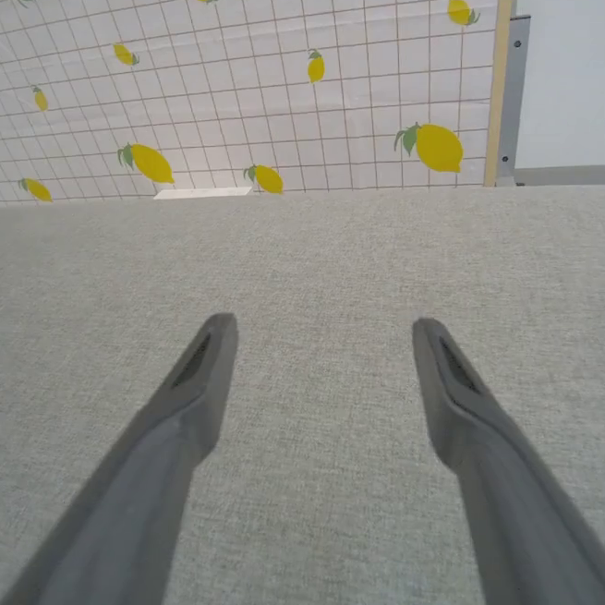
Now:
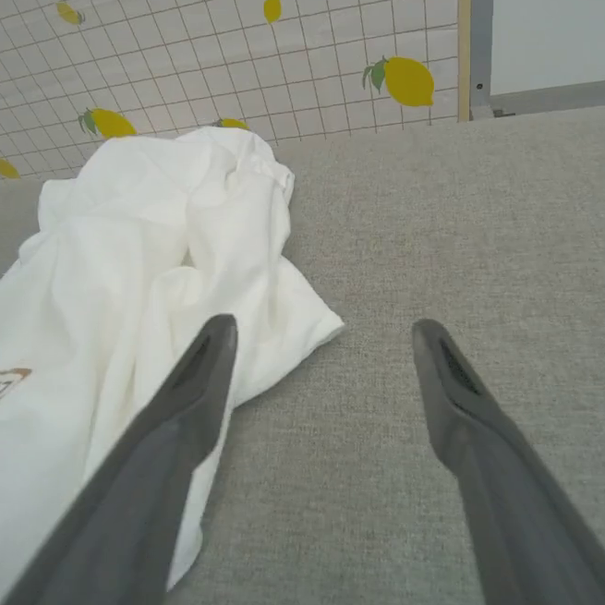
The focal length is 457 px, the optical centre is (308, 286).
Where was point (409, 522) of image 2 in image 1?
[459, 580]
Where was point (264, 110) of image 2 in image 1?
[297, 161]
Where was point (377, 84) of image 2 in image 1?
[408, 147]
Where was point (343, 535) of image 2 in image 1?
[387, 587]
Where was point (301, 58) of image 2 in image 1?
[338, 117]
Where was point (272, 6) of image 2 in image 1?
[316, 67]
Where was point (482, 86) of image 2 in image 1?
[507, 159]
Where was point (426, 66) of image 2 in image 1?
[457, 135]
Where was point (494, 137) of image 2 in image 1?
[535, 203]
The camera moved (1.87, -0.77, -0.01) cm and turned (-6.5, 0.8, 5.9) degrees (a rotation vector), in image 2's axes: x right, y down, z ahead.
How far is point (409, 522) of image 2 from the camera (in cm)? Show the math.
In image 1: (459, 580)
Lens distortion: small
Without the rotation = (459, 580) rotated by (6.5, -0.8, -5.9) degrees = (468, 495)
Shift in x = 468 - 409 = 59 px
Pixels from centre = 468 - 308 = 160 px
Depth = (focal length × move right - pixels from centre × move ahead) / shift = (457 × 1.87 - 160 × (-0.01)) / 59 = (854.59 - (-1.6)) / 59 = 856.19 / 59 = 14.5 cm
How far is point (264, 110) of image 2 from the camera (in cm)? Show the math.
In image 1: (297, 161)
Lens distortion: small
Without the rotation = (297, 161) rotated by (6.5, -0.8, -5.9) degrees = (274, 105)
Shift in x = 274 - 264 = 10 px
Pixels from centre = 274 - 308 = -34 px
Depth = (focal length × move right - pixels from centre × move ahead) / shift = (457 × 1.87 - (-34) × (-0.01)) / 10 = (854.59 - 0.34) / 10 = 854.25 / 10 = 85.4 cm
